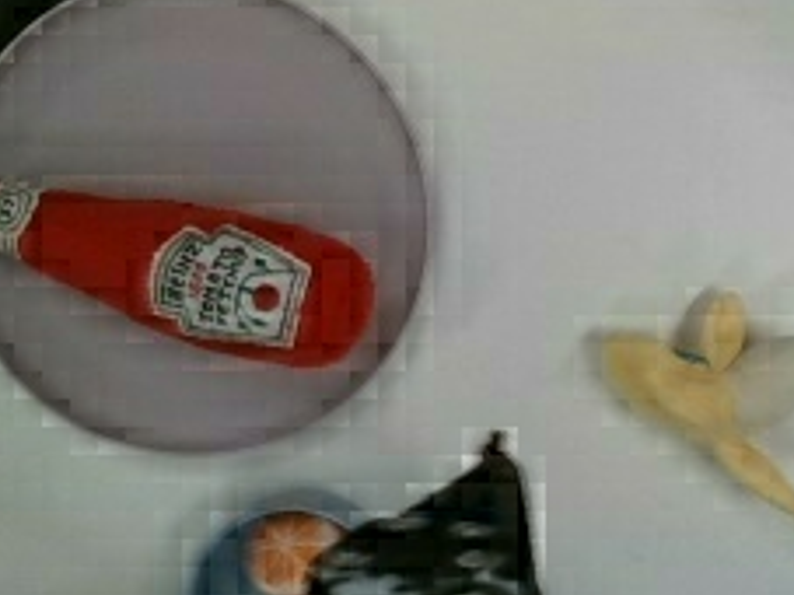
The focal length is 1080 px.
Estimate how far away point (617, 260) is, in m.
0.582
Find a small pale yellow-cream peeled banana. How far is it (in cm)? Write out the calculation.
Location: (704, 383)
Opposite edges: (684, 438), (756, 334)
Size in pixels = √((756 − 684)² + (438 − 334)²) = 126 px
True size ≈ 6.8 cm
Depth = focal length × true size / size in pixels = 1080 × 6.8 / 126 = 58.3 cm
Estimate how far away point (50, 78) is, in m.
0.568
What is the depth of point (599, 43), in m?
0.586
